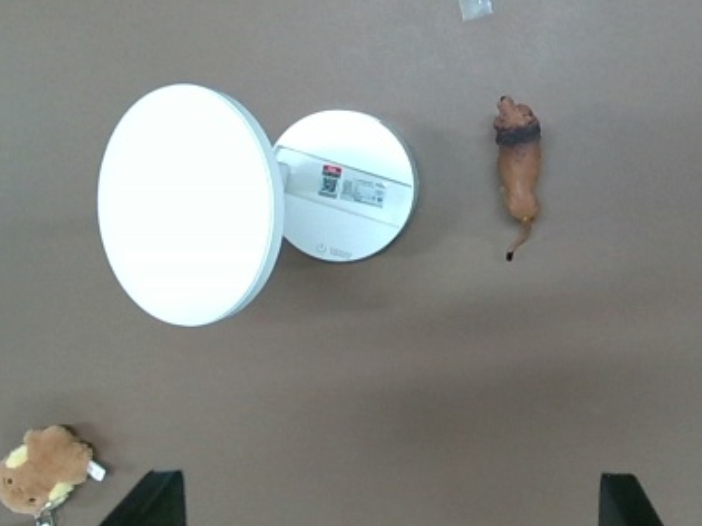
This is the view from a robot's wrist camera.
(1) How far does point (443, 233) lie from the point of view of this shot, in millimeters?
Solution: 569 millimeters
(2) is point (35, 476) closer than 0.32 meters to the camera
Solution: no
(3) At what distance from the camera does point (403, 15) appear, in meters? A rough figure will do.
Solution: 0.54 meters
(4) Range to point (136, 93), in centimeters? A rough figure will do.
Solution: 60 centimeters
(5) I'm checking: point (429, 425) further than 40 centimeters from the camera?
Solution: yes
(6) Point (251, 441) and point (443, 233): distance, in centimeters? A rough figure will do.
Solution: 25 centimeters
